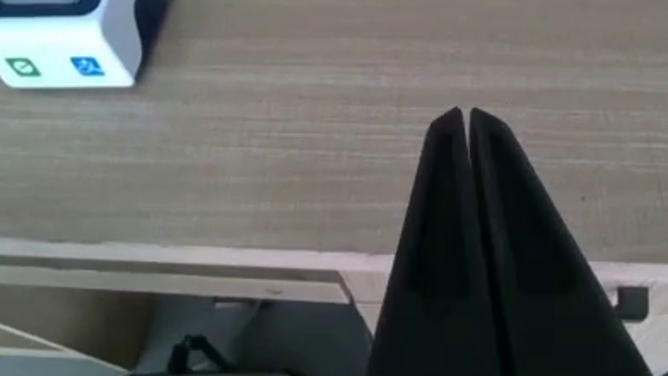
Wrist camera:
* **larger camera distance the surface at (99,229) or the surface at (193,281):** the surface at (193,281)
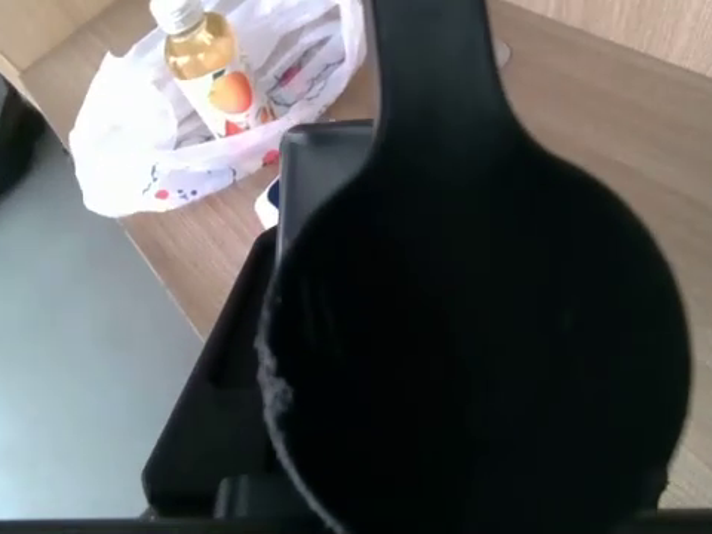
* **larger camera distance the surface at (215,77) or the surface at (12,141):** the surface at (12,141)
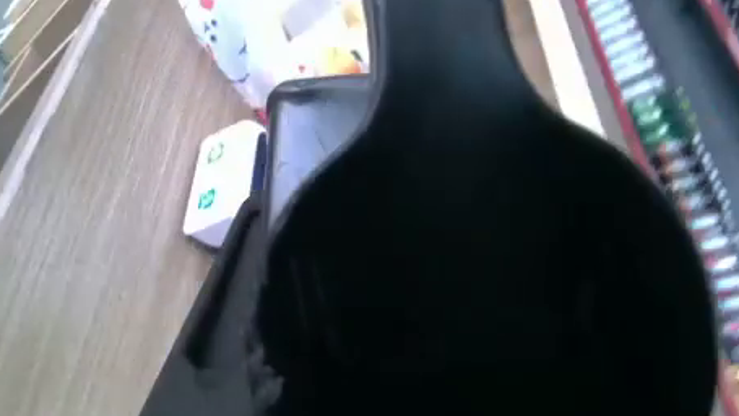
* **larger camera distance the surface at (218,148) or the surface at (21,259):** the surface at (218,148)
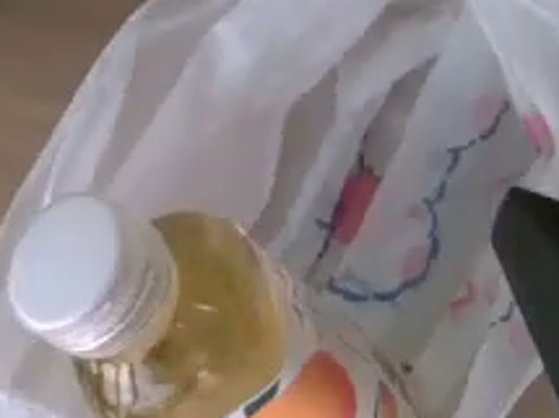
* **larger camera distance the surface at (9,157) or the surface at (362,14):** the surface at (9,157)
